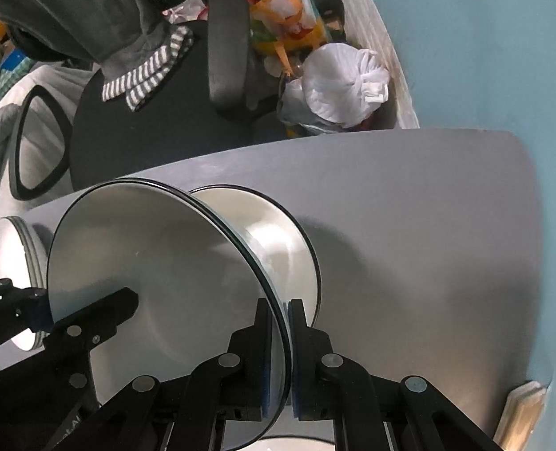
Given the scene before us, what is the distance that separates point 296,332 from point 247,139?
40.5 centimetres

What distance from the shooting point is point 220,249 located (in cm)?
12.9

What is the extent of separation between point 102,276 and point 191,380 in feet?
0.281

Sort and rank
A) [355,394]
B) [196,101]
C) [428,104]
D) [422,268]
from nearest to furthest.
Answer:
[355,394] < [422,268] < [428,104] < [196,101]

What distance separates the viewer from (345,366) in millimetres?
73

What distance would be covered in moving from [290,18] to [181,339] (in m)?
0.728

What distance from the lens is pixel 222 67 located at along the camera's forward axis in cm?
27.1

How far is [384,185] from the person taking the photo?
0.603 ft

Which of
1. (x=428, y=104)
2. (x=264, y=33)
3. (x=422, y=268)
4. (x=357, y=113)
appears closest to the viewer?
(x=422, y=268)

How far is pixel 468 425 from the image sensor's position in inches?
1.72

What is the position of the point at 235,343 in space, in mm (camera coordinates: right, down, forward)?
(-15, 40, 87)

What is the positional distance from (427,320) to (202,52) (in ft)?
1.848

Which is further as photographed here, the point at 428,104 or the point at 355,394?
the point at 428,104

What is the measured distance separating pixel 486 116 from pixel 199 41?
1.689ft

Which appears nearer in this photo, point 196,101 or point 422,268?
point 422,268

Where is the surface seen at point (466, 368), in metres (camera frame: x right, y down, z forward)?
(0.163, 0.120, 0.170)

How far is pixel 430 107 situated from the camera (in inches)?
14.57

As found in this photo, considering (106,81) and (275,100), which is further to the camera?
(275,100)

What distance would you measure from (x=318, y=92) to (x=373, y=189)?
1.511ft

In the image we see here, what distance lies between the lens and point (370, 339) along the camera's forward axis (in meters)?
0.187

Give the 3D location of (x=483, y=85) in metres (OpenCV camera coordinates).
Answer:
(0.222, -0.155, 0.205)

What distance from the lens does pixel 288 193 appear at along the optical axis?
0.198 m

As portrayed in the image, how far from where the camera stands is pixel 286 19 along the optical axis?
0.556m
